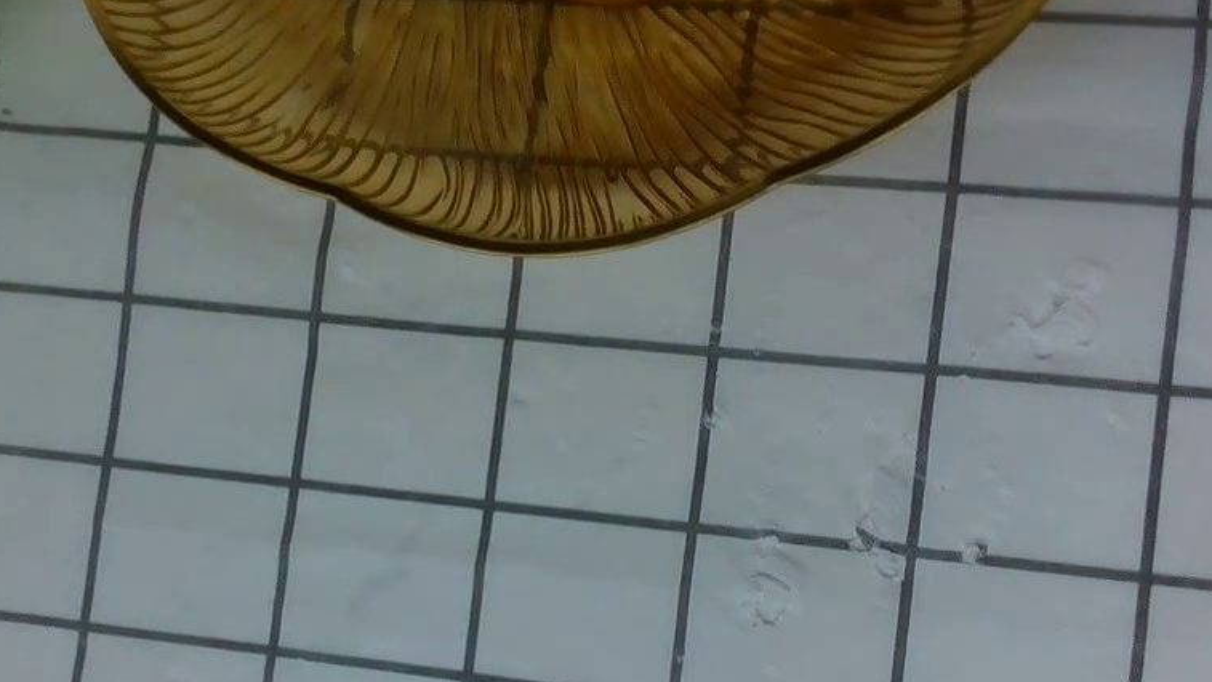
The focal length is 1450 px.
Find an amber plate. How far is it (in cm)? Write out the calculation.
Pixel: (530, 124)
Endpoints: (140, 86), (959, 86)
Size in pixels = 959 − 140 = 819 px
Physical size ≈ 17.5 cm
Depth = focal length × physical size / size in pixels = 1450 × 17.5 / 819 = 31.0 cm
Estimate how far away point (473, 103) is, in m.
0.341
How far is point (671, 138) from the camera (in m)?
0.328
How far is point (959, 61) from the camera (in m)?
0.291
